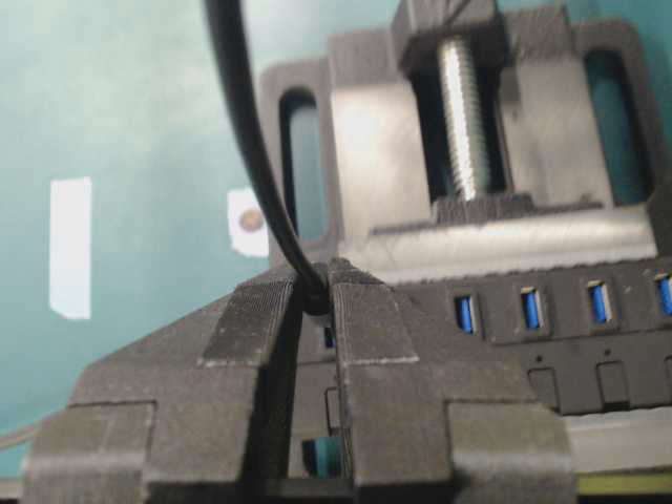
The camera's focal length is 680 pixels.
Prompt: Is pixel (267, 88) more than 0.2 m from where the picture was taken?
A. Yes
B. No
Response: A.

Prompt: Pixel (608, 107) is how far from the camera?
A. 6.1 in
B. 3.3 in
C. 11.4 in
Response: C.

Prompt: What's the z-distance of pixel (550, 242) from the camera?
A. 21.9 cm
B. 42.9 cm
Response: A.

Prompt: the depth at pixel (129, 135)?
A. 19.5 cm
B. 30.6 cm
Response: B.

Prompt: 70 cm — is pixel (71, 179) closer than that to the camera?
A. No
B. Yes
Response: B.

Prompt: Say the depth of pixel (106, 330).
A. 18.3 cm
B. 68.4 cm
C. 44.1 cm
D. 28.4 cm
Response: D.

